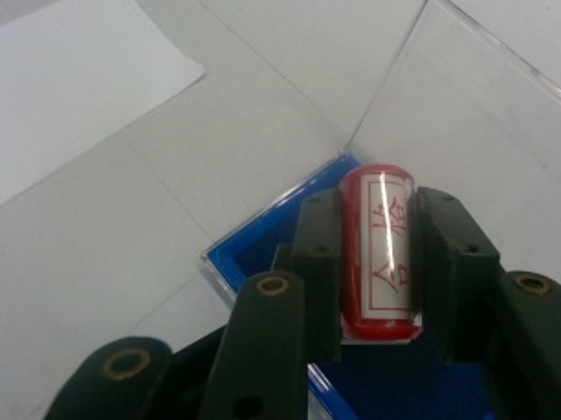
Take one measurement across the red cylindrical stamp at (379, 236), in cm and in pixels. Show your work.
Physical size ≈ 4.0 cm
Endpoints: (378, 165), (381, 341)
Size in the image = √((381 - 378)² + (341 - 165)²) = 176 px
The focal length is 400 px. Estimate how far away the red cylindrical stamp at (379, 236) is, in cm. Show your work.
Distance from the camera = focal length · physical size / size in the image = 400 · 4.0 / 176 = 9.1 cm
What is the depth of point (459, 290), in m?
0.073
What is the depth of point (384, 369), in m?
0.162
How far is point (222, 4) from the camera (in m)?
0.256
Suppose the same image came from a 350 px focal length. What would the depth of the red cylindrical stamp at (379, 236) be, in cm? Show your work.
Distance from the camera = focal length · physical size / size in the image = 350 · 4.0 / 176 = 8.0 cm
